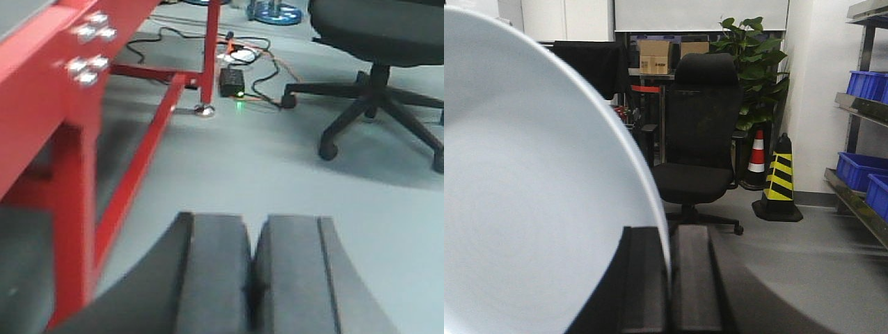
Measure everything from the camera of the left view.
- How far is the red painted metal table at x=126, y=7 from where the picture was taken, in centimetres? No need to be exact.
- About 78cm.
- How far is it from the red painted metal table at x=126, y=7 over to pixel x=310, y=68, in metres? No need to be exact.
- About 1.96m.
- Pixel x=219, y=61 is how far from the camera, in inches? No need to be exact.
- About 101in.
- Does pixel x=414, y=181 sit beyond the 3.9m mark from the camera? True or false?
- False.
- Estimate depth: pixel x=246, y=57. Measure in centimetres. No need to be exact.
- About 264cm.
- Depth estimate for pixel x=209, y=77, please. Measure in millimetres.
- About 2116mm.
